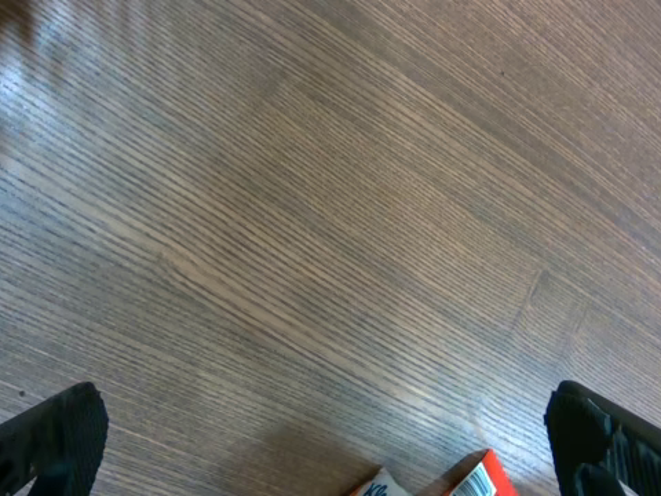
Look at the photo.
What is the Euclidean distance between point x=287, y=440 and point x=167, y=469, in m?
0.048 meters
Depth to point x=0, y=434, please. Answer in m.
0.069 meters
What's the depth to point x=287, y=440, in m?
0.189 meters
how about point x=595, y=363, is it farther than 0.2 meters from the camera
yes
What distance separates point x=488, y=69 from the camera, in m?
0.228 meters
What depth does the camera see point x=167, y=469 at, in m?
0.174 meters
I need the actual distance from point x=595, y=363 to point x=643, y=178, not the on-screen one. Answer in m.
0.112 meters
